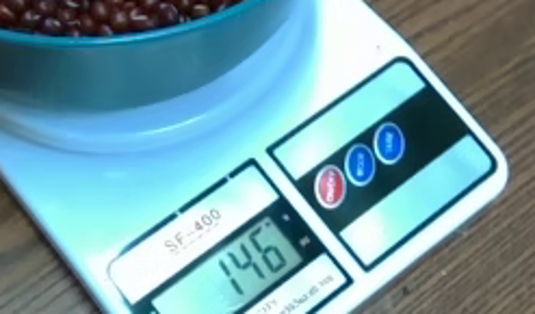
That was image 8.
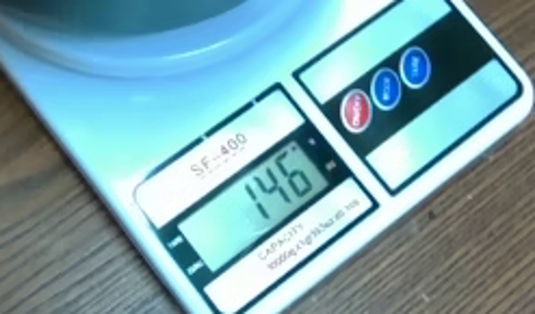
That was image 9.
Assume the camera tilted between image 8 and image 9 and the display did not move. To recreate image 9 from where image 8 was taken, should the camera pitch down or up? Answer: down
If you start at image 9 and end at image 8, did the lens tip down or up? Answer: up
